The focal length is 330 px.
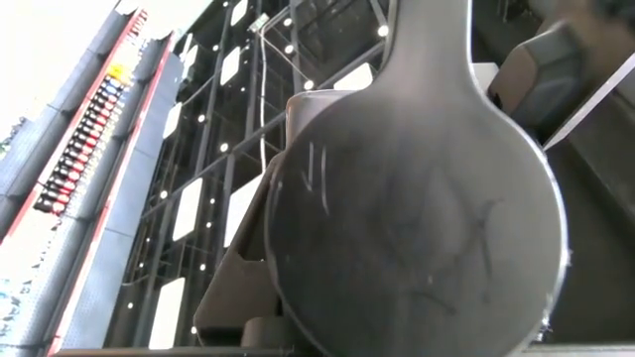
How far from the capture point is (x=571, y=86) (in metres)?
0.18

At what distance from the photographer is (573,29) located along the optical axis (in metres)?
0.18

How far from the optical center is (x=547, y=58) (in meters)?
0.18

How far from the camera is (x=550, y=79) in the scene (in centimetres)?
18.0

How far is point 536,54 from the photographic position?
0.602 feet

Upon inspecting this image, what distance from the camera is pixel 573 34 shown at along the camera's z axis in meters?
0.18

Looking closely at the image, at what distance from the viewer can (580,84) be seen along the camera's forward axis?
18.2cm

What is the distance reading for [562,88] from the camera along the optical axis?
18.3 centimetres
